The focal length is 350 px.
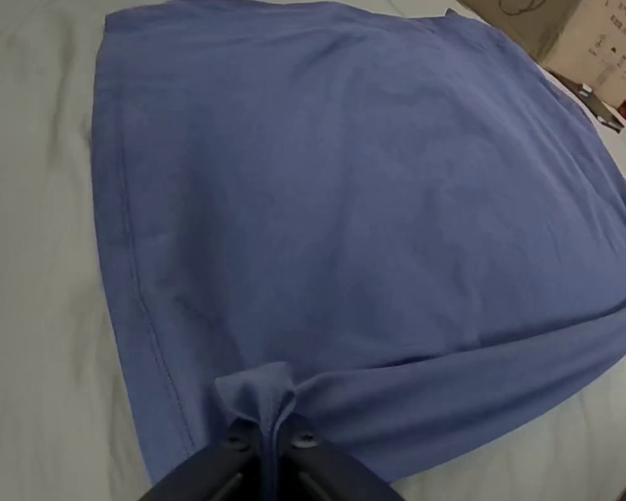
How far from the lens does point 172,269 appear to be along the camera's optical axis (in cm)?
15.1

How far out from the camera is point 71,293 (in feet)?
0.439

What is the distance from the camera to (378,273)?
0.600 feet

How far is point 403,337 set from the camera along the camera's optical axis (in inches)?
6.56

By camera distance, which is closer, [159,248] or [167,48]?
[159,248]

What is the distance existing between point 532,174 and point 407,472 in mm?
268

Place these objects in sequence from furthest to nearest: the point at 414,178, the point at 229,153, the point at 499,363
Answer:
the point at 414,178 → the point at 229,153 → the point at 499,363

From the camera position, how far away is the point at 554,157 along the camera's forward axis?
0.314m

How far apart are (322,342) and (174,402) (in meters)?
0.069

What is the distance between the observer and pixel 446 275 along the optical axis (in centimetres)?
19.6

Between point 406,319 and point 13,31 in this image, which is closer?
point 406,319

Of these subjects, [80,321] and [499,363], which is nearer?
[80,321]

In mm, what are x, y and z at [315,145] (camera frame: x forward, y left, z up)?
(220, -2, 67)

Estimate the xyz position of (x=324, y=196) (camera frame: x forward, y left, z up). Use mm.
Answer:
(199, -7, 30)

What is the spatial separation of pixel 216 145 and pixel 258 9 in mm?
229

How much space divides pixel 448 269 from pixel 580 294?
135 millimetres

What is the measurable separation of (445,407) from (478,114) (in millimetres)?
265

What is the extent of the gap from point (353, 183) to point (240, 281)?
94 millimetres

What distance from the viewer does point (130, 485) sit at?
0.102 meters

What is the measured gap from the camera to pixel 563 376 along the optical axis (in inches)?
7.15

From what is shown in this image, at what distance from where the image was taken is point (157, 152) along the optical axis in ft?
0.619

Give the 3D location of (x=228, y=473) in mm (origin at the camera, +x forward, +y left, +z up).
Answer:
(70, 19, -52)

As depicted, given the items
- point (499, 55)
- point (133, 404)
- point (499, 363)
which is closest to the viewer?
point (133, 404)
